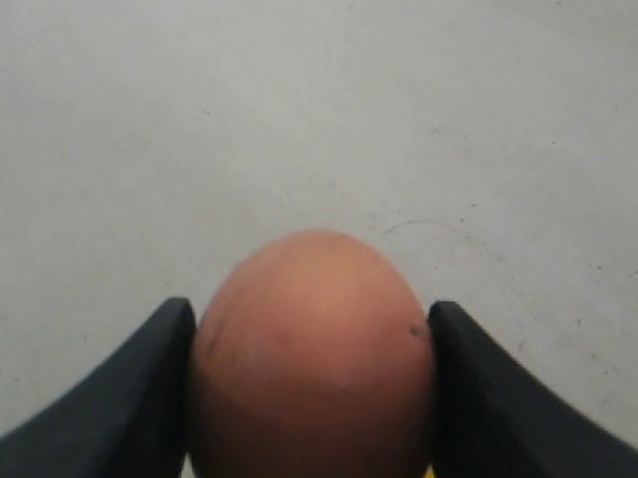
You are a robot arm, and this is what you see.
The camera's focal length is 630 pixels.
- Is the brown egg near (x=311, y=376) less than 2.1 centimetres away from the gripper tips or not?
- No
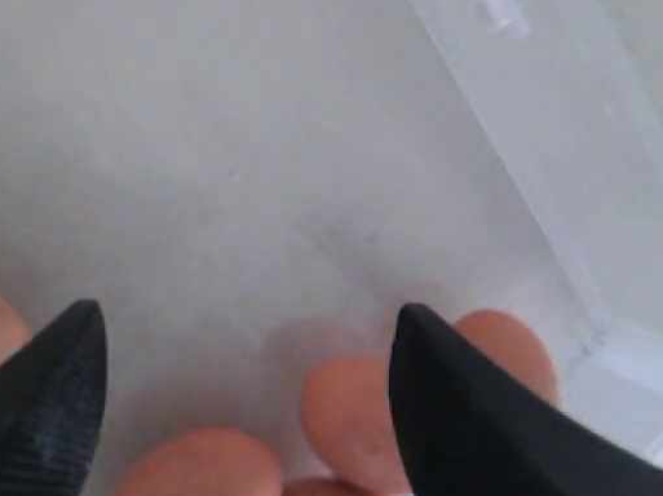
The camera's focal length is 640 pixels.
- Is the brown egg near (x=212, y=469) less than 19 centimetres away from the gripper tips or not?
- Yes
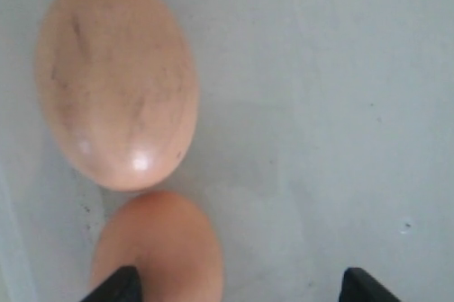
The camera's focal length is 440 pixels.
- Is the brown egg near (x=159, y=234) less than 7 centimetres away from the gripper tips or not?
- Yes
